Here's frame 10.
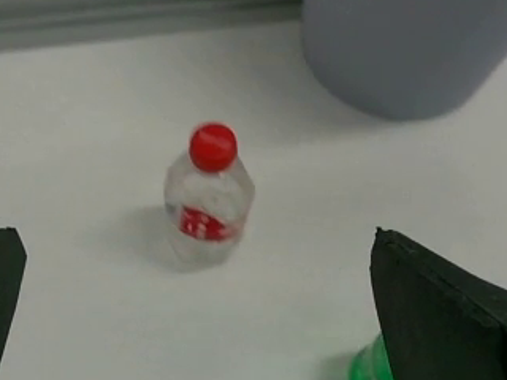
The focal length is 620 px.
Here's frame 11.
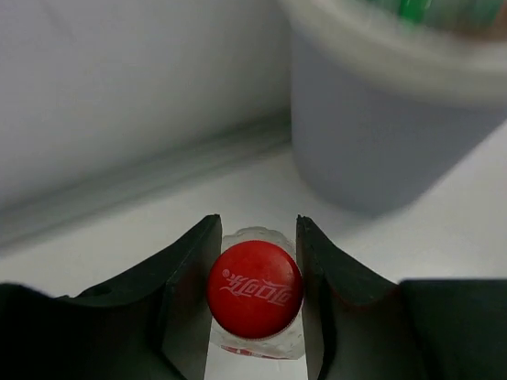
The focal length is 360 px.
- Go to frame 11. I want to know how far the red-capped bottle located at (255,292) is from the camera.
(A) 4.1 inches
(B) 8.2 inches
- A
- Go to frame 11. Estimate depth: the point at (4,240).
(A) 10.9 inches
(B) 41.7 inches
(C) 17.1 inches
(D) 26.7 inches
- C
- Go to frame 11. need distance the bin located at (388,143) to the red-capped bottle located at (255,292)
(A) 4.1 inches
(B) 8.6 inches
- B
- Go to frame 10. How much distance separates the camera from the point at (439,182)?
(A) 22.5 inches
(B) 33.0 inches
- A
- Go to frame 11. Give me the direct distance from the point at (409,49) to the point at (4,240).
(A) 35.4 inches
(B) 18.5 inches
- B
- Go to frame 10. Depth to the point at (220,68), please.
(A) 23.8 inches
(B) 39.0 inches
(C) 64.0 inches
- A
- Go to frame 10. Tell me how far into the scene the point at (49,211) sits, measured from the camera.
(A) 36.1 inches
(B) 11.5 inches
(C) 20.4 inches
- C
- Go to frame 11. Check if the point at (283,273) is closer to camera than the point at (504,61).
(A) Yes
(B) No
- A
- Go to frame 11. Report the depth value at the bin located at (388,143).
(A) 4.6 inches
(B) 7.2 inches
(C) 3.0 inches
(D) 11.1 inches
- D
